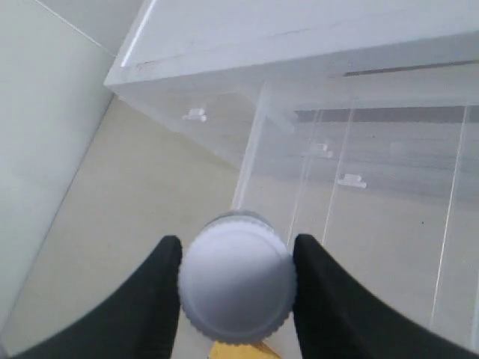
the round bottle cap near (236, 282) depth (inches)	4.1
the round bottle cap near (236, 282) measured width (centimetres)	3.4
